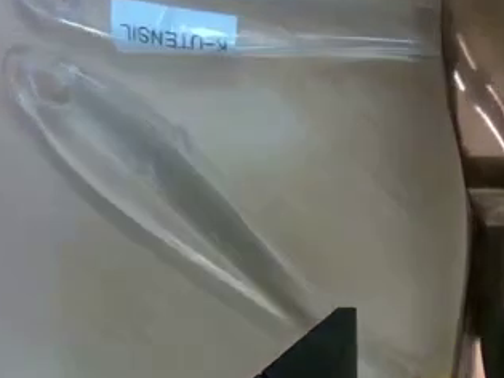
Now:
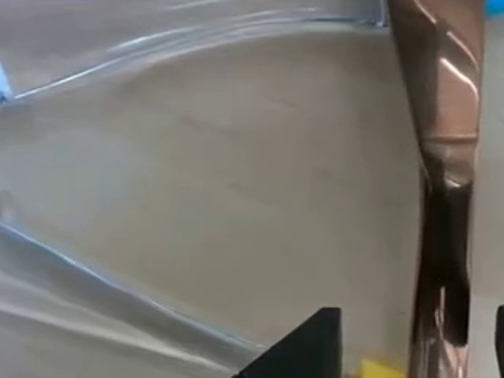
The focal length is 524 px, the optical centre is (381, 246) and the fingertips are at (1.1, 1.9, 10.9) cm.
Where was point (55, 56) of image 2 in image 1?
[281, 27]
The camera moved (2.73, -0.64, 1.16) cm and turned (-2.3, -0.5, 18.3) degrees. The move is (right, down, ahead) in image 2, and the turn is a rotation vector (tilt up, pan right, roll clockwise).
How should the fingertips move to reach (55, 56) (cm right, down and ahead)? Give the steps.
Same point in image 1: (281, 27)
Lens distortion: small
Corrected for the turn = (281, 27) rotated by (2.3, 0.5, -18.3) degrees = (216, 45)
Parallax in x = 216 − 55 = 161 px
Pixels from centre = 216 − 381 = -165 px
Depth = (focal length × move right − pixels from centre × move ahead) ÷ parallax = (524 × 2.73 − (-165) × 1.16) ÷ 161 = (1430.52 − (-191.4)) ÷ 161 = 1621.92 ÷ 161 = 10.1 cm
Right of the camera = (x − centre x) × depth ÷ focal length = (55 − 381) × 10.1 ÷ 524 = -6.3 cm
Down from the camera = (y − centre y) × depth ÷ focal length = (56 − 246) × 10.1 ÷ 524 = -3.7 cm
From the fingertips = (right, down, depth) − fingertips = (-6.3, -3.7, 10.1) − (1.1, 1.9, 10.9) = (-7.4, -5.6, -0.8) cm
Between the fingers? no
